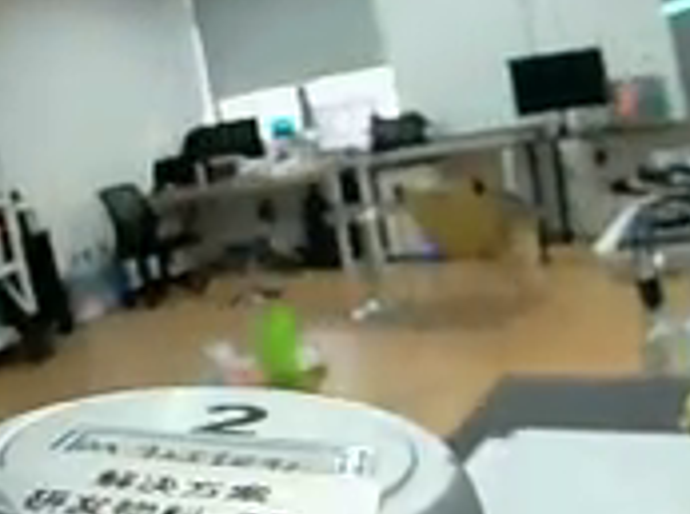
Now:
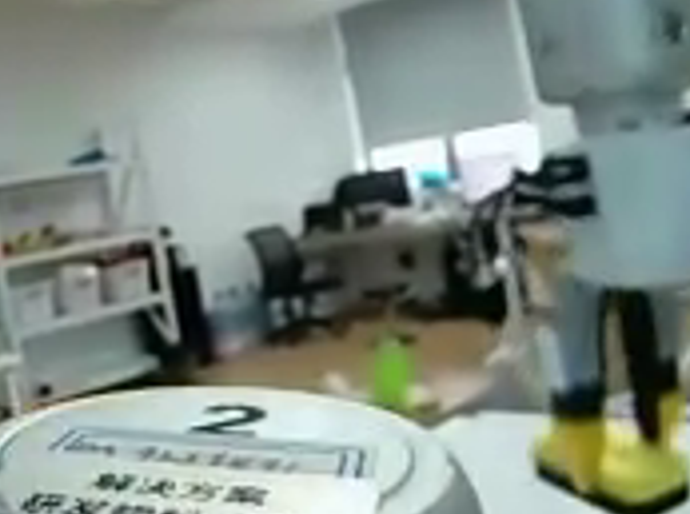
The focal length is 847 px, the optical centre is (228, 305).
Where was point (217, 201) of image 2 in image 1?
[66, 161]
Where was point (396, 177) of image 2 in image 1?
[248, 127]
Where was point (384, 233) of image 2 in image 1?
[240, 185]
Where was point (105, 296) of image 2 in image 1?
out of view
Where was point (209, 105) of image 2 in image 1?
[57, 63]
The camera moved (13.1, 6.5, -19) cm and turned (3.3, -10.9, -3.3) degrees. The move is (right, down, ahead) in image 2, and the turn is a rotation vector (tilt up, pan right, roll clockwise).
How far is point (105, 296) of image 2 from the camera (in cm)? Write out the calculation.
Match in image 1: out of view, so can't triangulate
Depth ≈ 530.7 cm
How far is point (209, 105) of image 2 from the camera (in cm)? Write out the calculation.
Match in image 1: (57, 63)
Lens distortion: too large to triangulate
Depth ≈ 584.7 cm
